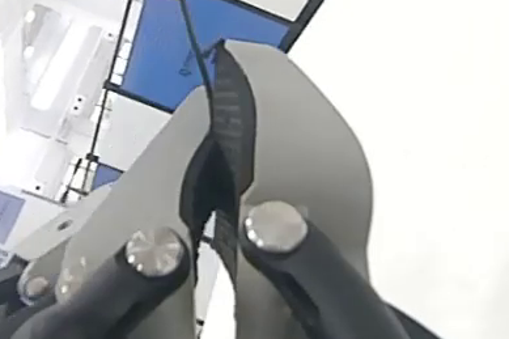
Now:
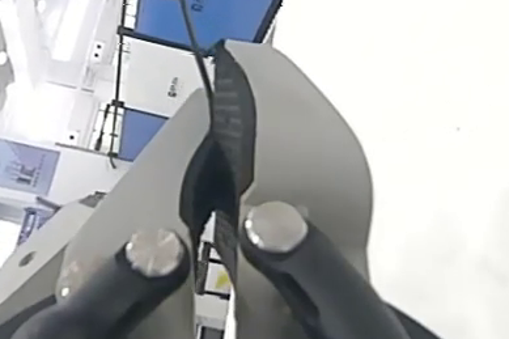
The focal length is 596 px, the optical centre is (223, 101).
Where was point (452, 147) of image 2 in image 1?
[436, 193]
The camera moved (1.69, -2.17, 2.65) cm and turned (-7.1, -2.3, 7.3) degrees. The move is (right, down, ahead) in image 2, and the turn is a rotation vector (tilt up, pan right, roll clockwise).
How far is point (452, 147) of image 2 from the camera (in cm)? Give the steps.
Match in image 1: (436, 193)
Lens distortion: small
Corrected for the turn = (436, 193) rotated by (7.1, 2.3, -7.3) degrees = (467, 90)
Parallax in y = 90 - 147 = -57 px
Pixels from centre = 90 - 101 = -11 px
Depth = (focal length × move down - pixels from centre × move ahead) / parallax = (596 × (-2.17) - (-11) × 2.65) / (-57) = (-1293.32 - (-29.15)) / (-57) = -1264.17 / (-57) = 22.2 cm
